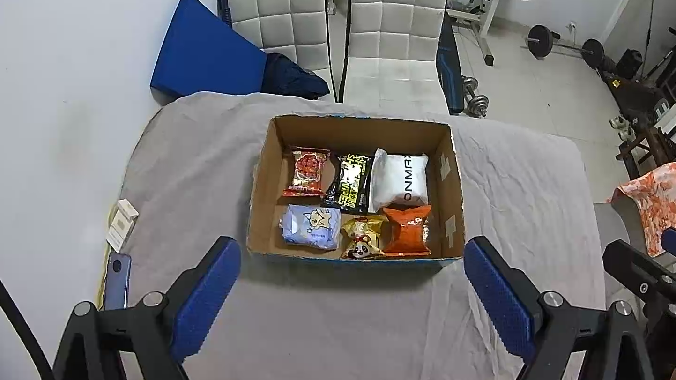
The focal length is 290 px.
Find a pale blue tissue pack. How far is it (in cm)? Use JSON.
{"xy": [313, 227], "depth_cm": 48.4}
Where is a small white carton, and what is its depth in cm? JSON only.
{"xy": [123, 223], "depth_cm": 45.7}
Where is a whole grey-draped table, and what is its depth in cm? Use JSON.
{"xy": [359, 344], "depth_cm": 41.1}
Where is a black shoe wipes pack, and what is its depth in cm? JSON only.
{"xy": [352, 183], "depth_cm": 55.3}
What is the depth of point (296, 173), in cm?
53.5
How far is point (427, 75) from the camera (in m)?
1.194
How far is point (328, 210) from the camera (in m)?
0.503
